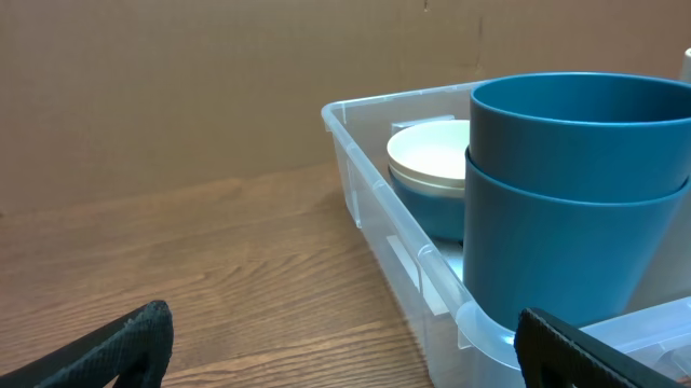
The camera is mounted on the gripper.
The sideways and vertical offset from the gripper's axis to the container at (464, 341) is 5.2 cm to the right and 5.2 cm down.
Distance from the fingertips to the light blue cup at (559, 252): 11.6 cm.
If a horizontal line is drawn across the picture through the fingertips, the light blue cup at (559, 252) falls above it.
